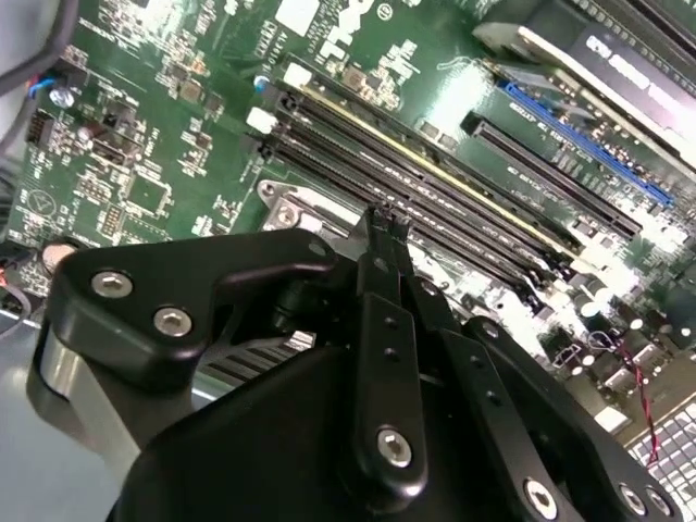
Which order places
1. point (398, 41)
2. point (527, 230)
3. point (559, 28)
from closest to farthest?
point (559, 28), point (398, 41), point (527, 230)

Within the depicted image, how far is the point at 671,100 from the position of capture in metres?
0.104

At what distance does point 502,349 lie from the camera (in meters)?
0.111

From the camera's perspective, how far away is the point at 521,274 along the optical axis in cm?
20.2

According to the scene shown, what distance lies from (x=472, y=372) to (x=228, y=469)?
0.171 ft

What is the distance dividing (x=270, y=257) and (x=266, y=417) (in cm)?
4.2

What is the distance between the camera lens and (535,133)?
0.175m

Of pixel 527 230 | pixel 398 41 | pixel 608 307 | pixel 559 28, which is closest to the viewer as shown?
pixel 559 28

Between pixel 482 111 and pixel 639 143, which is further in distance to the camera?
pixel 482 111

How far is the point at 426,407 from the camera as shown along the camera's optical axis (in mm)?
86

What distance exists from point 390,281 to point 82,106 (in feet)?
0.477

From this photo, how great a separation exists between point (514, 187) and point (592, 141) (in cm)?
3.4

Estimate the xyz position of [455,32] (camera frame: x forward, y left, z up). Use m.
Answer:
(0.158, -0.040, 0.083)

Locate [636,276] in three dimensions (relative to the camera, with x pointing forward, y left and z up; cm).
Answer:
(20.7, -14.1, -0.9)

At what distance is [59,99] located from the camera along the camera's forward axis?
0.550 ft

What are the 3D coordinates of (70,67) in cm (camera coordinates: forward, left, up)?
(16.2, 10.5, 7.2)

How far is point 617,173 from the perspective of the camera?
18.3 centimetres

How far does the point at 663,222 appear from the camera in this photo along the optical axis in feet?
0.634

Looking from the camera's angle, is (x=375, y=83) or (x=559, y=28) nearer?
(x=559, y=28)

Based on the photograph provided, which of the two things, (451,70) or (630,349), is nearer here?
(451,70)

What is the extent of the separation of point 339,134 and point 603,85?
9.5cm

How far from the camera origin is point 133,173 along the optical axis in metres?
0.184

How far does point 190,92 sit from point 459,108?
106mm
